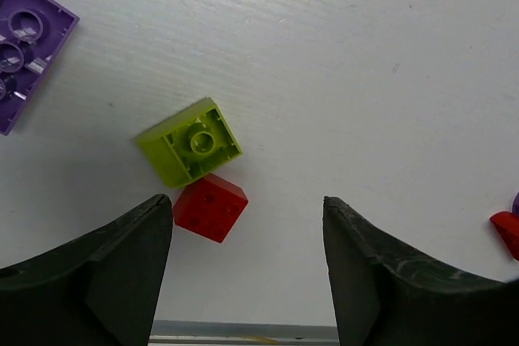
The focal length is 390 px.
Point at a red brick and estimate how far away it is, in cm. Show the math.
Pixel: (210, 208)
Endpoints: (182, 193), (236, 220)
Size in pixels = sqrt((236 - 182)^2 + (220 - 193)^2) = 60 px
True size: about 3.5 cm
Distance from the camera = focal length * true size / size in pixels = 390 * 3.5 / 60 = 22.8 cm
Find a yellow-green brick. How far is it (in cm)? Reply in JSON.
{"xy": [190, 141], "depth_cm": 20.2}
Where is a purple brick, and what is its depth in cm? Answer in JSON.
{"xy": [7, 51], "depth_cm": 16.5}
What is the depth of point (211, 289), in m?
0.267
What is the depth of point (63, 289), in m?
0.070
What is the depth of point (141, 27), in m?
0.197
